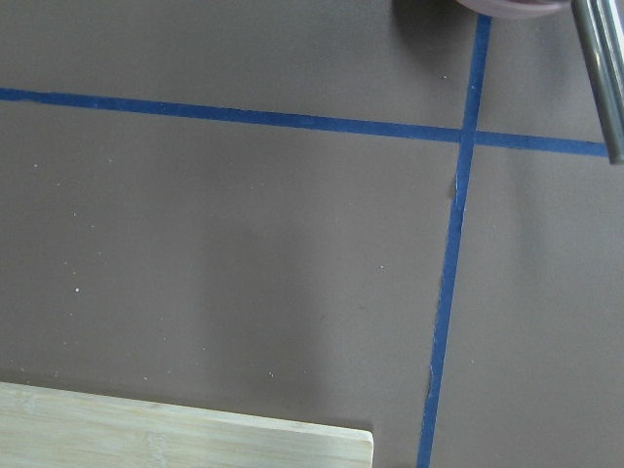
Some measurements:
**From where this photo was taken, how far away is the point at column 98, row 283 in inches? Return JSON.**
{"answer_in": 14.7}

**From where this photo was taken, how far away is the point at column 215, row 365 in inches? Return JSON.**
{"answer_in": 14.6}

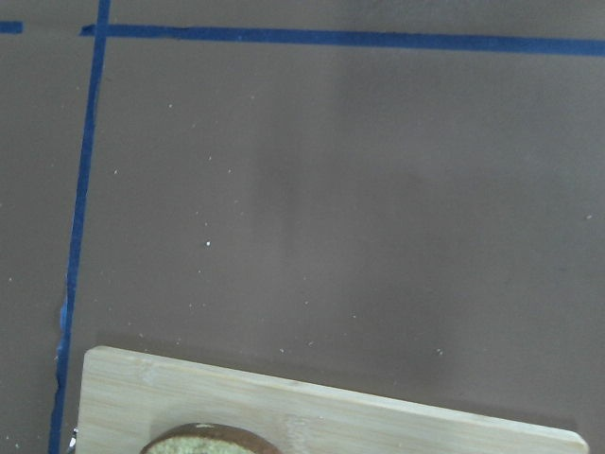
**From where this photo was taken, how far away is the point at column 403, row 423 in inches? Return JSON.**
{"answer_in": 11.0}

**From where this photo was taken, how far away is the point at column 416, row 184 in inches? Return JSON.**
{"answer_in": 11.5}

